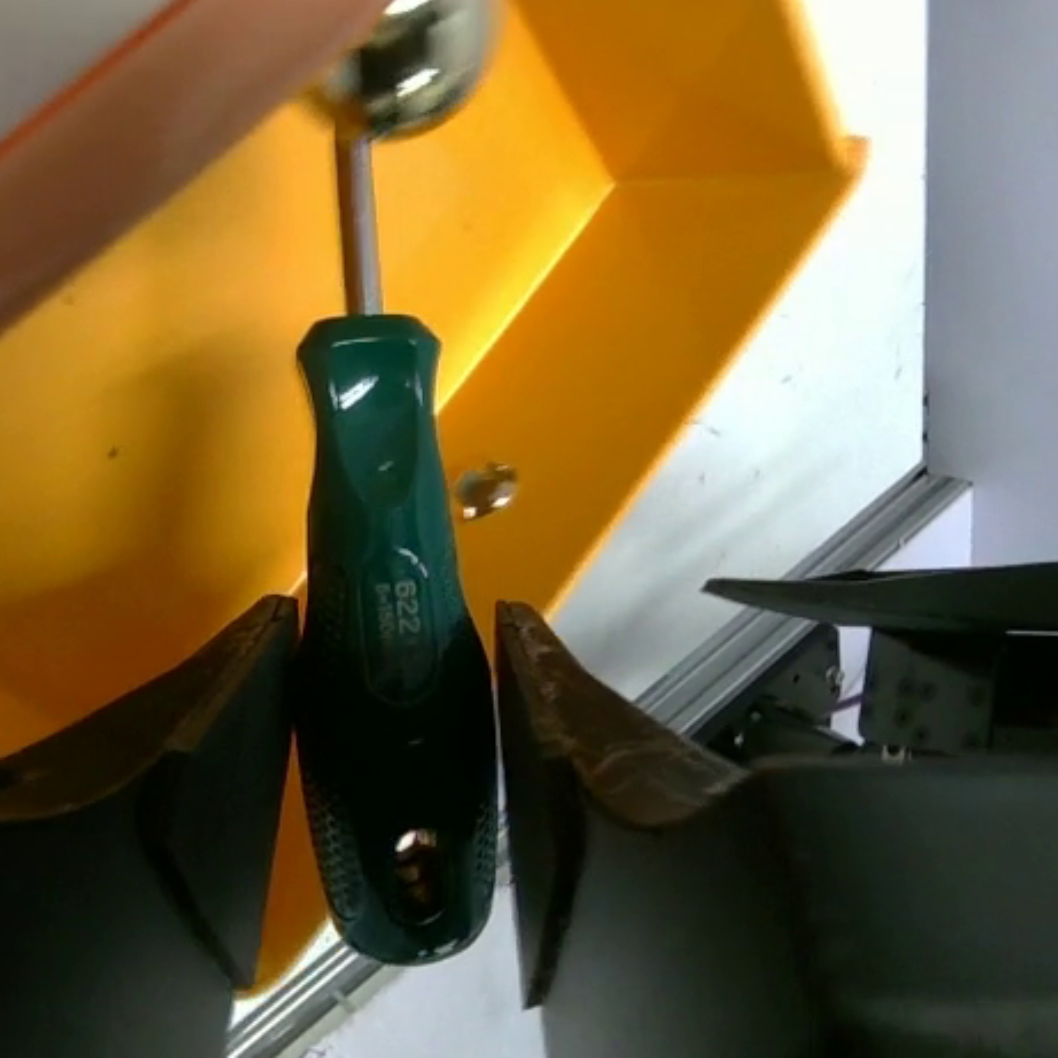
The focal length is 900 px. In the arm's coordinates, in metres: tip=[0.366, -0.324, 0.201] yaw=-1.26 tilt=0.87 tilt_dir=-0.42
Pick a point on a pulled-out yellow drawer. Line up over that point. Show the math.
Pulled-out yellow drawer: at (104, 485)
Where the gripper would land: (395, 617)
Error right in the image ~ -0.019 m
Error up in the image ~ 0.009 m
Image right, in the arm's axes = (cos(yaw), sin(yaw)) = (cos(-1.26), sin(-1.26)) = (0.306, -0.952)
Image up, in the arm's axes = (-sin(yaw), cos(yaw)) = (0.952, 0.306)
Move = error right * image right + error up * image up = -0.019 * (0.306, -0.952) + 0.009 * (0.952, 0.306) = (0.003, 0.021) m
Goal = tip + move = (0.366, -0.324) + (0.003, 0.021) = (0.369, -0.303) m
Distance to move = sqrt(0.003**2 + 0.021**2) = 0.021 m
Lined up before moving (within 0.02 m)? 0.021 >= 0.02, so no
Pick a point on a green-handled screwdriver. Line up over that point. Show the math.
Green-handled screwdriver: at (379, 464)
Where the gripper would land: (395, 617)
Error right in the image ~ -0.009 m
Error up in the image ~ 0.028 m
Image right, in the arm's axes = (cos(yaw), sin(yaw)) = (cos(-1.26), sin(-1.26)) = (0.306, -0.952)
Image up, in the arm's axes = (-sin(yaw), cos(yaw)) = (0.952, 0.306)
Move = error right * image right + error up * image up = -0.009 * (0.306, -0.952) + 0.028 * (0.952, 0.306) = (0.024, 0.017) m
Goal = tip + move = (0.366, -0.324) + (0.024, 0.017) = (0.390, -0.307) m
Distance to move = sqrt(0.024**2 + 0.017**2) = 0.029 m
Lined up before moving (within 0.02 m)? 0.029 >= 0.02, so no
